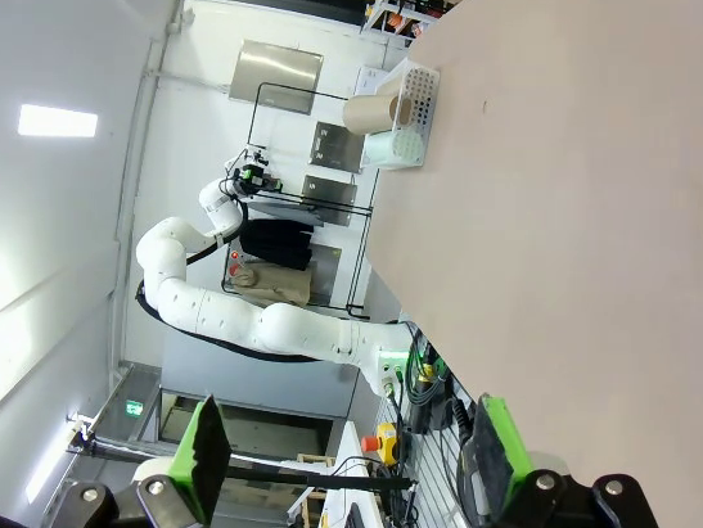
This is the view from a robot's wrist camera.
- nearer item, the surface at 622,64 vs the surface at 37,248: surface at 622,64
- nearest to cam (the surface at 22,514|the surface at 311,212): surface at 22,514
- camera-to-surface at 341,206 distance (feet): 14.1
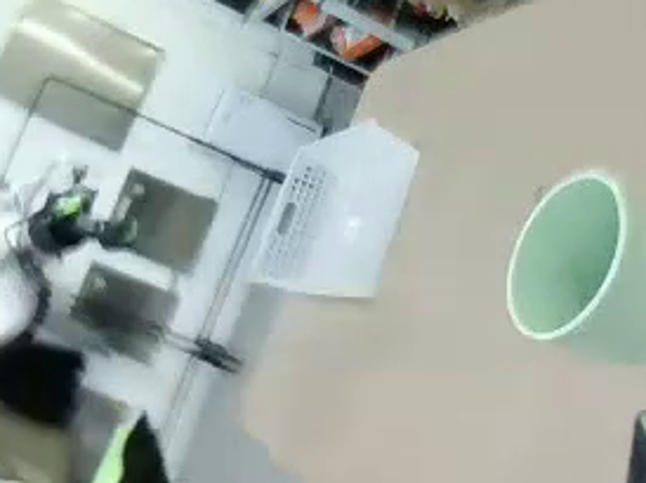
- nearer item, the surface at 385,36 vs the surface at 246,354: surface at 385,36
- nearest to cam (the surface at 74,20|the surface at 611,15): surface at 611,15
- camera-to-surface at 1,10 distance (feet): 13.2
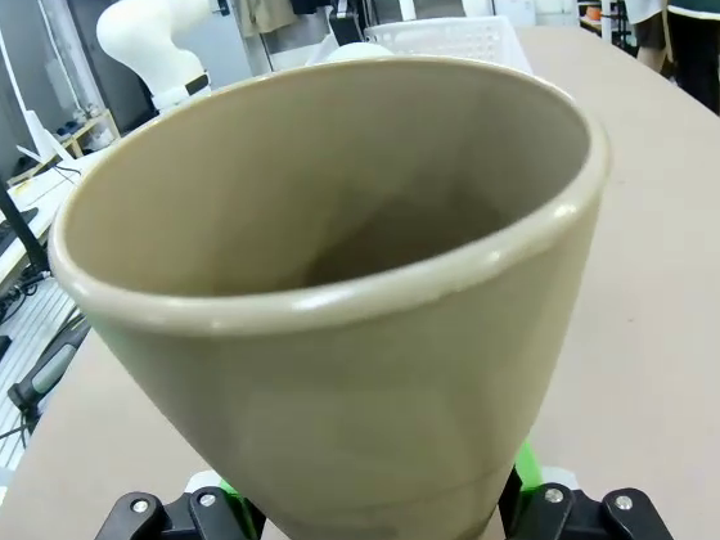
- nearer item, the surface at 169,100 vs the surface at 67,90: surface at 169,100
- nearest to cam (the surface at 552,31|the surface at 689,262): surface at 689,262
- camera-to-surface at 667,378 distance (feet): 0.6
